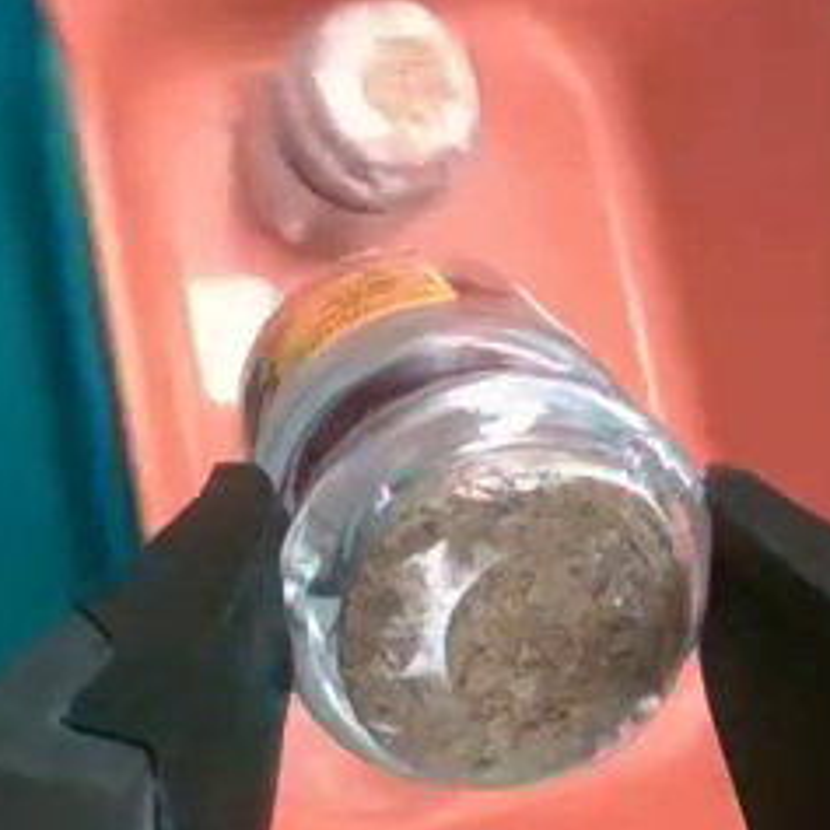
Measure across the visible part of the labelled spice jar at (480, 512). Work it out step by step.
Actual size ≈ 3.4 cm
Opposite edges: (282, 552), (694, 470)
Size in pixels = √((694 - 282)² + (552 - 470)²) = 420 px
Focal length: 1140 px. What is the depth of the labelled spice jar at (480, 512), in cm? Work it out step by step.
Depth = focal length × actual size / size in pixels = 1140 × 3.4 / 420 = 9.2 cm
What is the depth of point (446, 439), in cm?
8.9
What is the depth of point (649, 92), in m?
0.26
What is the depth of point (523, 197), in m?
0.27
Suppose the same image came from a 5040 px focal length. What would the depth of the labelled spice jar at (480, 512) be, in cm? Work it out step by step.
Depth = focal length × actual size / size in pixels = 5040 × 3.4 / 420 = 40.8 cm
